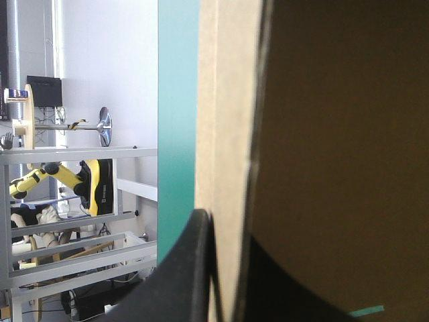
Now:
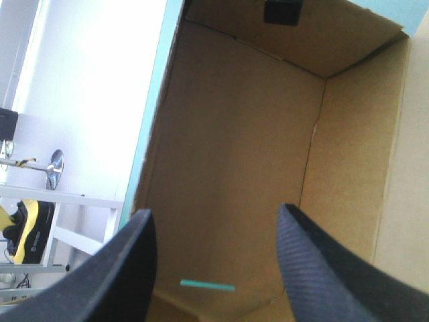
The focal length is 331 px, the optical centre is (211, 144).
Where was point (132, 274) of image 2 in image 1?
on the gripper
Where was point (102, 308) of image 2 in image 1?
on the gripper
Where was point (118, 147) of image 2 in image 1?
[158, 96]
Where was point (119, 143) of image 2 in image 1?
[158, 91]
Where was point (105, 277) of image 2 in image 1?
on the gripper
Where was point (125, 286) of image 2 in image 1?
on the gripper
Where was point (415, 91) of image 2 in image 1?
out of view
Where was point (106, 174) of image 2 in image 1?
[152, 123]
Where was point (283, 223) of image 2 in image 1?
on the gripper
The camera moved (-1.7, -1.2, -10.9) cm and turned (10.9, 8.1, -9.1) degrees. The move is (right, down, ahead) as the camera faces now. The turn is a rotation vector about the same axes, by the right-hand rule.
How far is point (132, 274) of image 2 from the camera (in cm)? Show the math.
Same point in image 1: it moves with the camera, so can't triangulate
Depth ~ 9.1 cm
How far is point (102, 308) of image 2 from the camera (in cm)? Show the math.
Same point in image 1: it moves with the camera, so can't triangulate
Depth ~ 6.8 cm
